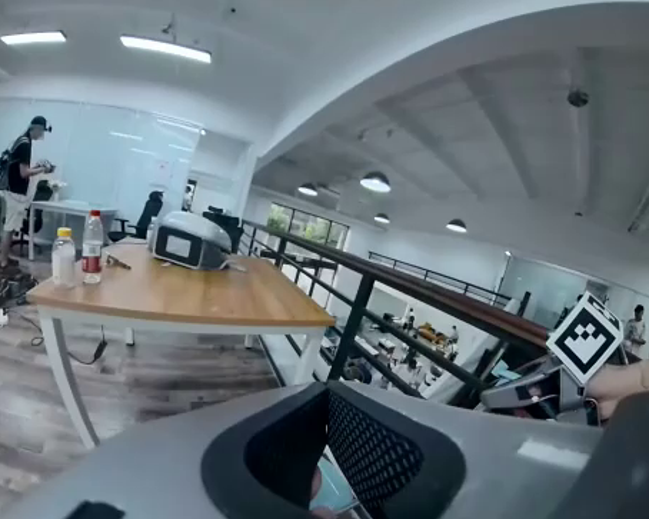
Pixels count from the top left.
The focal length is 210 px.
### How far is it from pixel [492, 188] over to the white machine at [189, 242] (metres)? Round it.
Approx. 6.5 m.

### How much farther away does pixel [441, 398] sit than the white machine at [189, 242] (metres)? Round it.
Approx. 1.8 m.

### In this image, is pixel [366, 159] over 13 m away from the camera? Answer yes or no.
No.

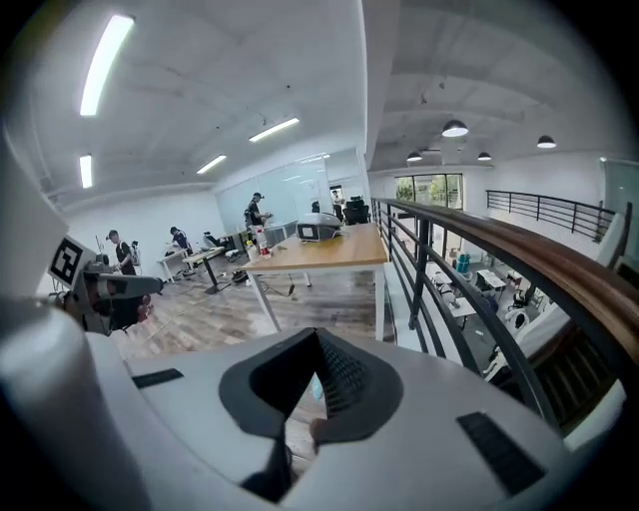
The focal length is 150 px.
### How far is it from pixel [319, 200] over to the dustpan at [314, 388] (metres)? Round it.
Approx. 4.1 m.

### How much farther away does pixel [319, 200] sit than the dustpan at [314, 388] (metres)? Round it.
Approx. 3.3 m.

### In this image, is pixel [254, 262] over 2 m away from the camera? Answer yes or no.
No.

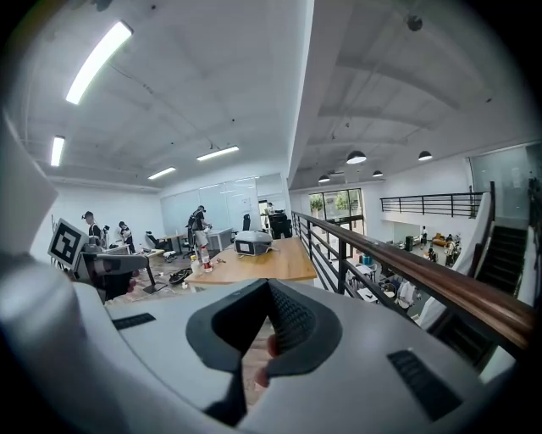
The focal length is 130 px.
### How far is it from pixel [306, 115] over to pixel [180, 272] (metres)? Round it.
Approx. 3.5 m.

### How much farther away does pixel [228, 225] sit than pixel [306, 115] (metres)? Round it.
Approx. 3.2 m.

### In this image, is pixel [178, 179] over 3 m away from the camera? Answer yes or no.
Yes.

